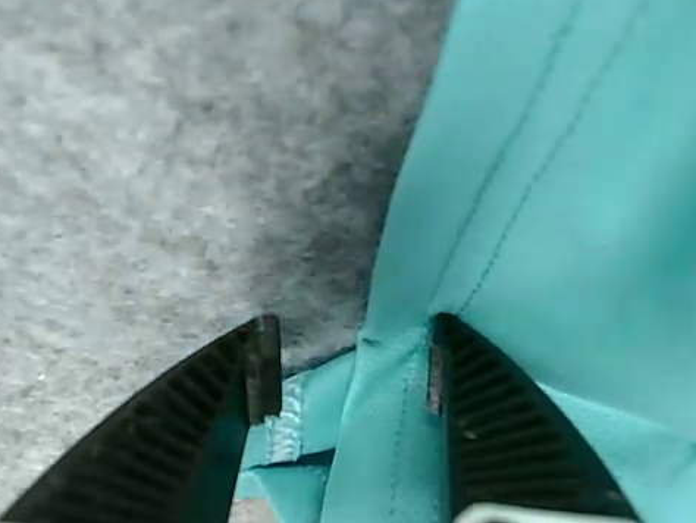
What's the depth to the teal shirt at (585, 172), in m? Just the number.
0.094
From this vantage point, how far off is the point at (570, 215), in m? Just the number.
0.099
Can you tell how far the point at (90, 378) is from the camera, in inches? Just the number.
5.2
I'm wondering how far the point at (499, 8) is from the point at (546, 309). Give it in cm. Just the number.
5.3
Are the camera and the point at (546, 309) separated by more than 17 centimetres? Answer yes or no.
no
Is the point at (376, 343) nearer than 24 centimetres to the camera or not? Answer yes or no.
yes
